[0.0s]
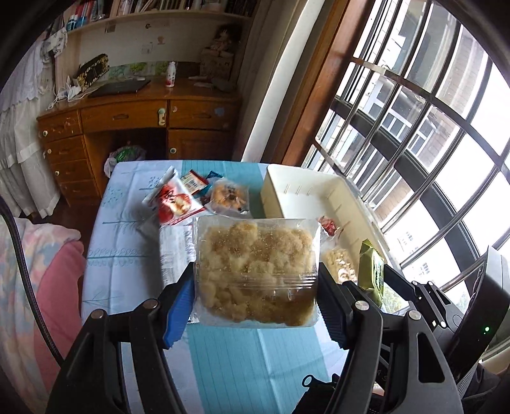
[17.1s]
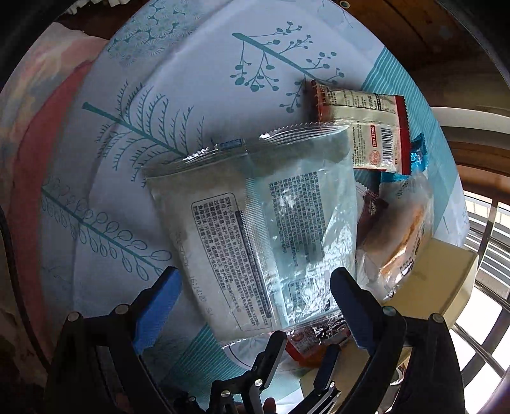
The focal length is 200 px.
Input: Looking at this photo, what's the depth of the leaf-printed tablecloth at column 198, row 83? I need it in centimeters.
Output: 10.5cm
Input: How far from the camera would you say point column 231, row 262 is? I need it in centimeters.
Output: 11.3cm
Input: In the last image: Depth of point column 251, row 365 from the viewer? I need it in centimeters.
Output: 19.4cm
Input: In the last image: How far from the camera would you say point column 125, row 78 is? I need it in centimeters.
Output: 9.2cm
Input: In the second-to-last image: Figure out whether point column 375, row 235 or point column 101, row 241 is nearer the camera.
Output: point column 101, row 241
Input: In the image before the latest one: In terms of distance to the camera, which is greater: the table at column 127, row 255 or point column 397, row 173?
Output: point column 397, row 173
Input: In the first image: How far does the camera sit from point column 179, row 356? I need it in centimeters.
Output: 23.6cm
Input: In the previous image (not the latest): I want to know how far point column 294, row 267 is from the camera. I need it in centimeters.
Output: 9.6cm
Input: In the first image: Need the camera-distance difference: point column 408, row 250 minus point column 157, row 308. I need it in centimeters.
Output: 32.0cm
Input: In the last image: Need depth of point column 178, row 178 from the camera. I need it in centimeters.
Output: 10.7cm
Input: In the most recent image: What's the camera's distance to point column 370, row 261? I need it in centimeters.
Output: 11.9cm
